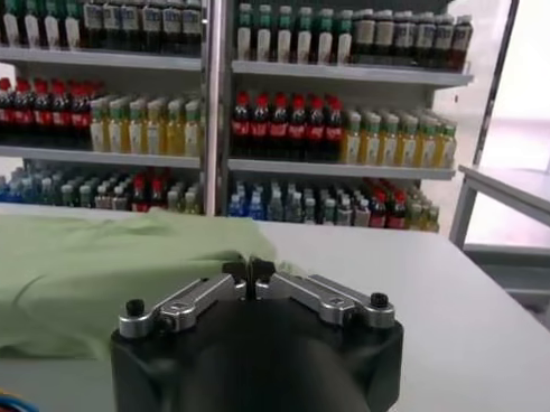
Input: From this vantage point, how far off is the spot at (x=409, y=174)?
Output: 1.46 m
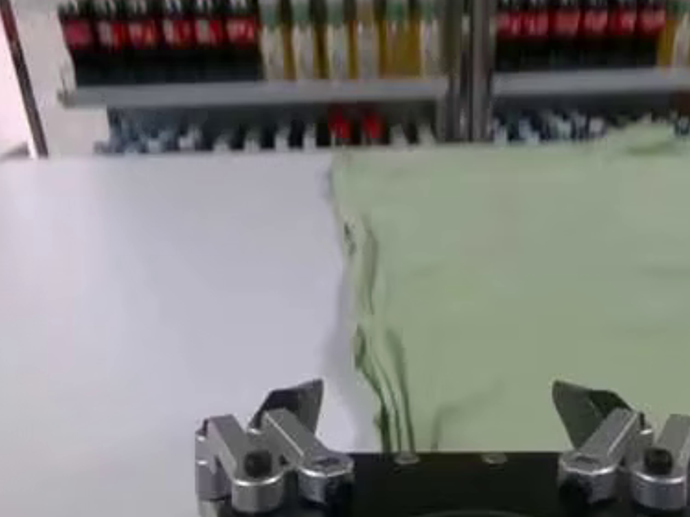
Input: From this vantage point, how far off is the spot at (x=295, y=56)?
Output: 1.22 m
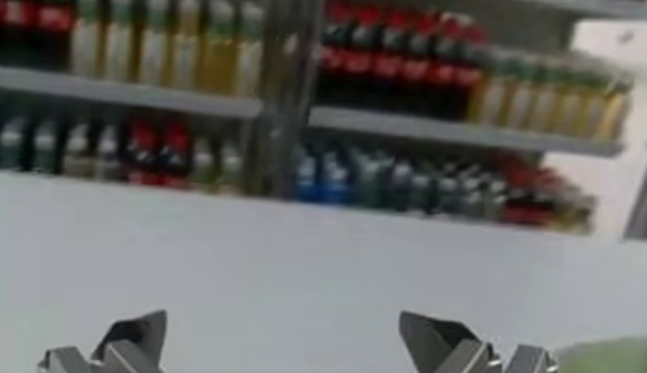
Input: From this vantage point, how far off is the spot at (x=27, y=124)?
Output: 1.37 m
